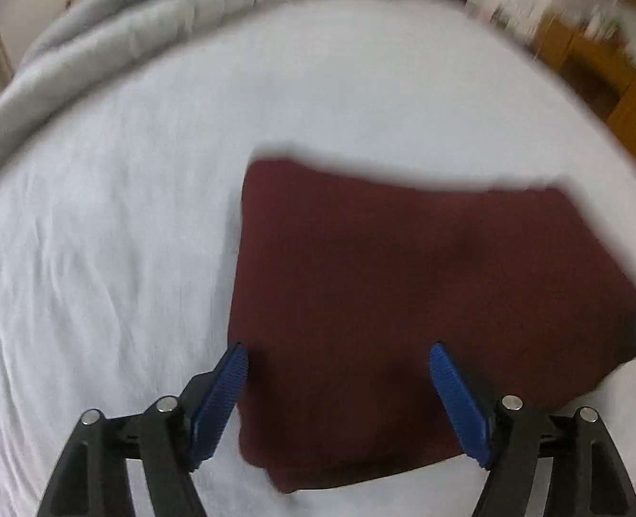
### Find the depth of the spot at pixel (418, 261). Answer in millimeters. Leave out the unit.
187

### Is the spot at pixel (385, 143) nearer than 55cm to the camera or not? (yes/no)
yes

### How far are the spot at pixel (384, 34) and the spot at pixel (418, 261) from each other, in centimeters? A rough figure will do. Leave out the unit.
70

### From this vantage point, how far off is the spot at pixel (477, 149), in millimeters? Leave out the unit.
347

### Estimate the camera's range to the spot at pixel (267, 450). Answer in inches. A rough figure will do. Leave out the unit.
5

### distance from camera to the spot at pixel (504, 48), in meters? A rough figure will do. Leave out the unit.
0.73

